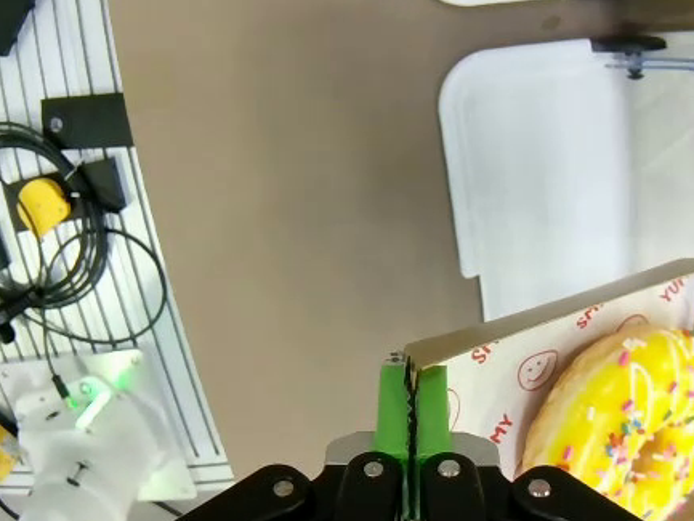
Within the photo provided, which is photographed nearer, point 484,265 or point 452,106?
point 452,106

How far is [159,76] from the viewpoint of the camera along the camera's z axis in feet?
1.454

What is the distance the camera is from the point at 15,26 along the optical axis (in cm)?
54.4

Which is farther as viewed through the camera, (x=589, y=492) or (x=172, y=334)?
(x=172, y=334)

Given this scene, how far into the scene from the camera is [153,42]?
0.433m

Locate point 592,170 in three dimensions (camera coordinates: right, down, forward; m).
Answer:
(0.206, -0.075, 0.457)

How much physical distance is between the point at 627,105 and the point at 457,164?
0.525 ft

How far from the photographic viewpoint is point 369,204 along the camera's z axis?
0.478 meters

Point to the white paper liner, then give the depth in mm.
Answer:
[510,380], 172 mm

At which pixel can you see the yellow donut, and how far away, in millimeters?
(637, 425), 165 millimeters

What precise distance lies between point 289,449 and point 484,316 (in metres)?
0.237

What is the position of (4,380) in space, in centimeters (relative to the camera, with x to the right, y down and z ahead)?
(-46.9, 16.6, 68.9)

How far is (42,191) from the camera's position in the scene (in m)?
0.584

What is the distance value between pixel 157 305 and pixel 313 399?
24.1 cm

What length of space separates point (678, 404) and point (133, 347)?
638 mm

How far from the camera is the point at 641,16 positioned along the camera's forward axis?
0.413 metres

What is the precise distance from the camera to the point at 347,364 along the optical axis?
0.529m

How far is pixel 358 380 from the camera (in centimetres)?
53.5

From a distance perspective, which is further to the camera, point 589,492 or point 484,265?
point 484,265
